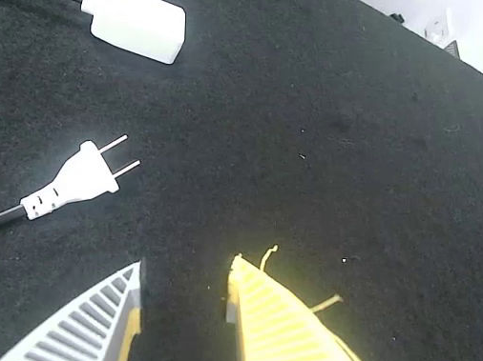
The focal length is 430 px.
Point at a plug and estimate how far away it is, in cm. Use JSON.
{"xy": [134, 21], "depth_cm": 23.4}
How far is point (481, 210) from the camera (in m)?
0.30
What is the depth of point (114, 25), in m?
0.23
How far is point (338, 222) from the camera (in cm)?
24.3
